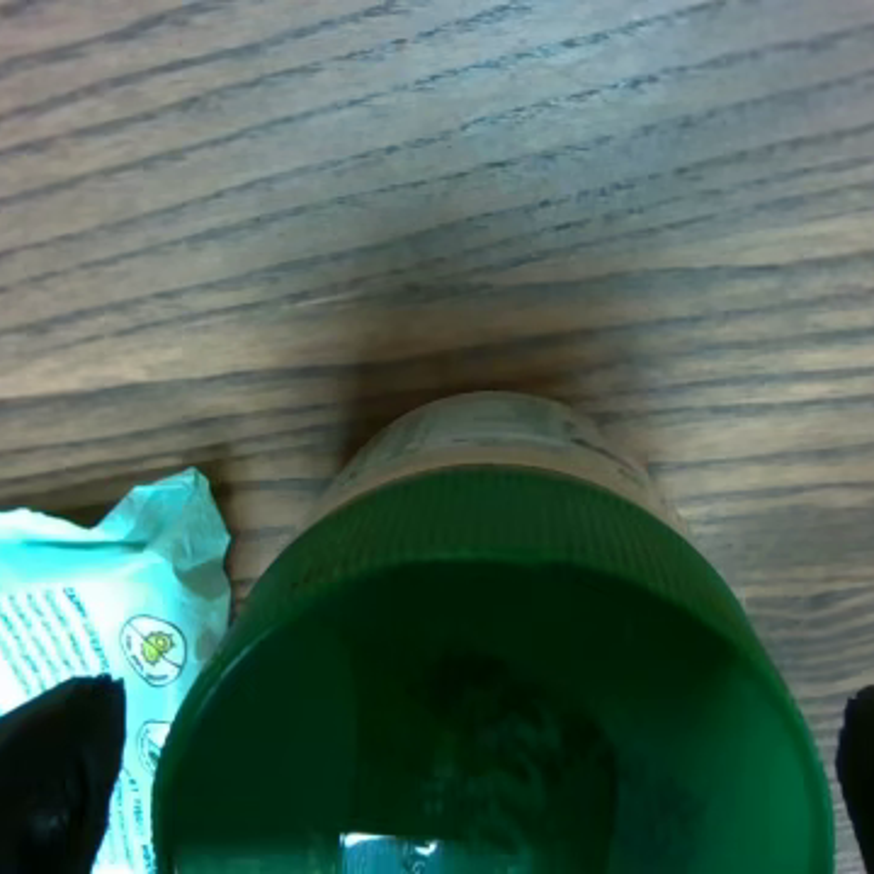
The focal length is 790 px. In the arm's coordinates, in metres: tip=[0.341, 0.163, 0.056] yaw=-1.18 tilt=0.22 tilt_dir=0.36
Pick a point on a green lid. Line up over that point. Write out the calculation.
Green lid: pixel (489, 700)
Going straight down, the gripper lands at: (484, 722)
Gap right in the image ≈ 0.000 m
Gap up in the image ≈ 0.018 m
Image right, in the arm's axes = (cos(yaw), sin(yaw)) = (cos(-1.18), sin(-1.18)) = (0.381, -0.925)
Image up, in the arm's axes = (-sin(yaw), cos(yaw)) = (0.925, 0.381)
Move = gap right * image right + gap up * image up = 0.000 * (0.381, -0.925) + 0.018 * (0.925, 0.381) = (0.017, 0.007) m
Goal = tip + move = (0.341, 0.163) + (0.017, 0.007) = (0.358, 0.170) m
Distance to move = sqrt(0.017^2 + 0.007^2) = 0.018 m
Lined up before moving (within 0.02 m)? 0.018 < 0.02, so yes
